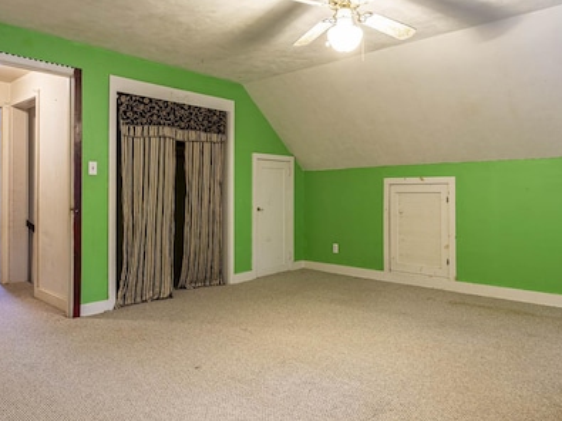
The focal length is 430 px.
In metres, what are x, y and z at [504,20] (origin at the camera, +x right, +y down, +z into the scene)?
(1.76, -1.49, 3.29)

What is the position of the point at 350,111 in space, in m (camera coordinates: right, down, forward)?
(0.82, -1.15, 4.99)

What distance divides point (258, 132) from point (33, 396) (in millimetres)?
3954

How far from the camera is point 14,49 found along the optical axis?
11.9ft

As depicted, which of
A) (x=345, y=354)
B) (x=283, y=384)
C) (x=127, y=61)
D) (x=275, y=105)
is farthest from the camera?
(x=275, y=105)

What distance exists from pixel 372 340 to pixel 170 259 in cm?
235

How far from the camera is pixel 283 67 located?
4.65 m

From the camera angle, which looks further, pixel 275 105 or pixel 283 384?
pixel 275 105

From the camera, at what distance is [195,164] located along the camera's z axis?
4877 mm

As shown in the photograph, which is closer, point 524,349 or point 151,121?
point 524,349

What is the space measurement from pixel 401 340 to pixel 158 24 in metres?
3.10

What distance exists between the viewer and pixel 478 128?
430 centimetres

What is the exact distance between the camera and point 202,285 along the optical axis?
5024mm

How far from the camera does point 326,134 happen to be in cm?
550

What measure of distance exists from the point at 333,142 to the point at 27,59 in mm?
3365

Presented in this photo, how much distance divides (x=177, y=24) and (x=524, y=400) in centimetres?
351

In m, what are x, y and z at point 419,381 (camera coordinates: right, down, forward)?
(0.81, 1.00, 2.44)

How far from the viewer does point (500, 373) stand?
253 centimetres

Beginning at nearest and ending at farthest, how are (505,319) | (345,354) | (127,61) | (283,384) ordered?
(283,384) → (345,354) → (505,319) → (127,61)

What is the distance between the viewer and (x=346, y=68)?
4.46m

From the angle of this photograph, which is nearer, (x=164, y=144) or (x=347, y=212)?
(x=164, y=144)

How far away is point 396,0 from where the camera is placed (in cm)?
302

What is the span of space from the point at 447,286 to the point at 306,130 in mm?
2603
